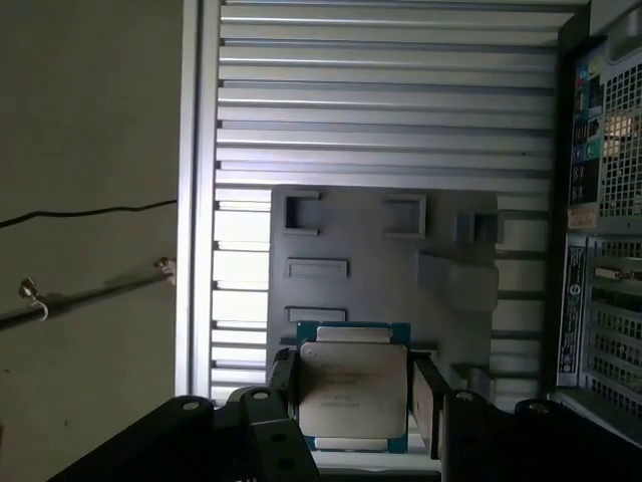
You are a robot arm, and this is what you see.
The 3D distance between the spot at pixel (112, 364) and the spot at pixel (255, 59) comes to 1179 millimeters.
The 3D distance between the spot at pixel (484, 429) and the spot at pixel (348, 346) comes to 68 millimeters.
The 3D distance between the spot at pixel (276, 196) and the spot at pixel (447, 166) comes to 169 millimeters.
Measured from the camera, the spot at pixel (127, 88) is 1198 millimeters away.
